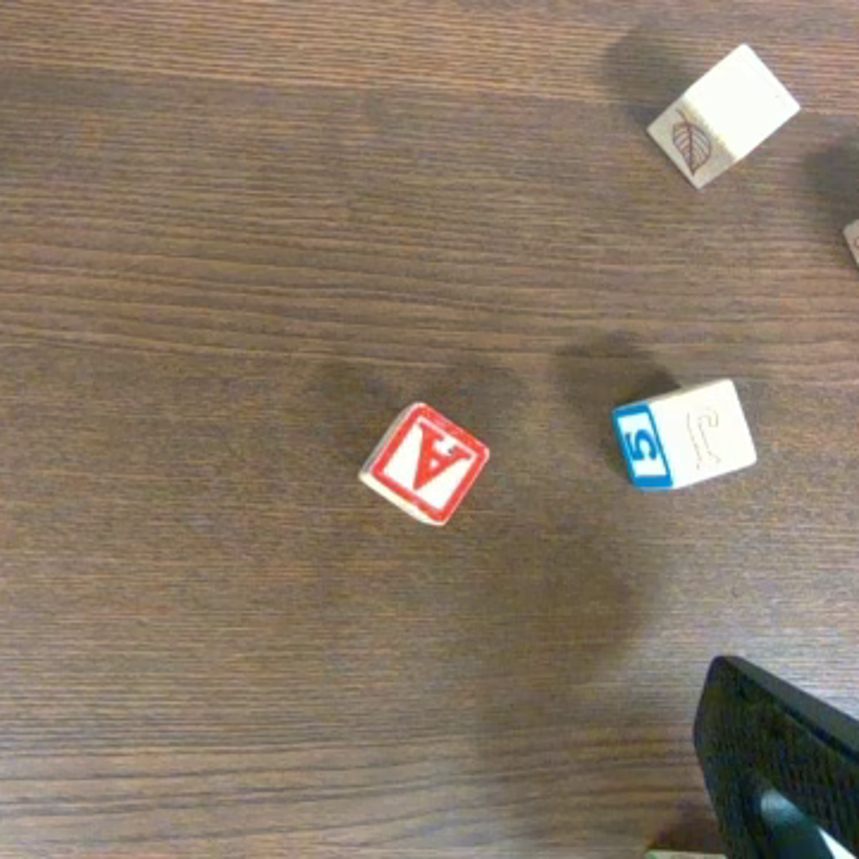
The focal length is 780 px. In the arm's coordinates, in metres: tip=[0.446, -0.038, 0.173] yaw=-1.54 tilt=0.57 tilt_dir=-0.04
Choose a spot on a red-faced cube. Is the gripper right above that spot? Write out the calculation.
Red-faced cube: at (425, 464)
Where the gripper would land: (294, 585)
Offset right in the image ≈ 0.041 m
Offset up in the image ≈ 0.042 m
Image right, in the arm's axes = (cos(yaw), sin(yaw)) = (cos(-1.54), sin(-1.54)) = (0.031, -1.000)
Image up, in the arm's axes = (-sin(yaw), cos(yaw)) = (1.000, 0.031)
Move = offset right · image right + offset up · image up = 0.041 · (0.031, -1.000) + 0.042 · (1.000, 0.031) = (0.043, -0.040) m
Target = tip + move = (0.446, -0.038) + (0.043, -0.040) = (0.489, -0.078) m
Distance to move = √(0.043² + (-0.040)²) = 0.059 m
Lined up (within 0.02 m)? 0.059 ≥ 0.02, so no
